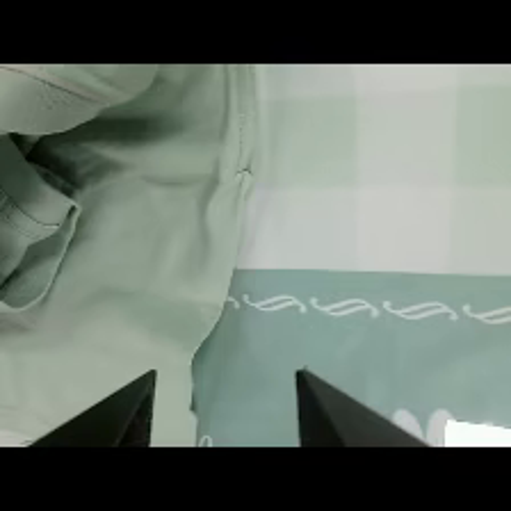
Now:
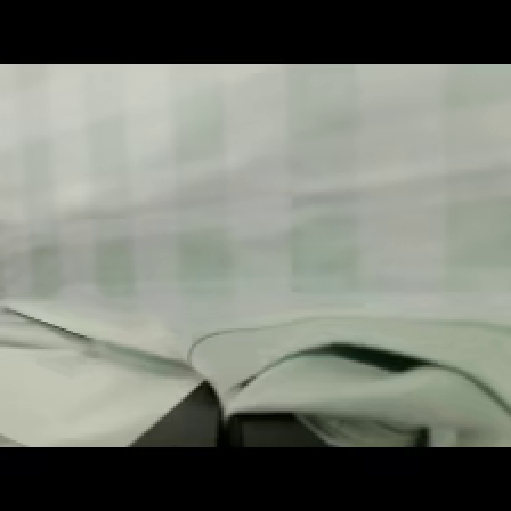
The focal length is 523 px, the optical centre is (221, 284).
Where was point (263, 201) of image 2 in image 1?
out of view
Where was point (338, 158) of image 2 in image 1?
out of view
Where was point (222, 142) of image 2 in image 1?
out of view
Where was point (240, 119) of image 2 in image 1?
out of view
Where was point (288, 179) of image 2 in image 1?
out of view
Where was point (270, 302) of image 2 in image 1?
out of view
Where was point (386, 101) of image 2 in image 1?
out of view
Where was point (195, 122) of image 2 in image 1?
out of view
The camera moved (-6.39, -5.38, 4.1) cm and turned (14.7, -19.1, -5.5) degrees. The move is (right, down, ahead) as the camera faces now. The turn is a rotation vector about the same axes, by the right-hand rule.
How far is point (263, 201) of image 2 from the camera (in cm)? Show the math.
Same point in image 1: out of view, so can't triangulate
Depth by eye ≈ 28.6 cm
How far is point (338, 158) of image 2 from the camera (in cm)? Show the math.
Same point in image 1: out of view, so can't triangulate
Depth by eye ≈ 25.8 cm
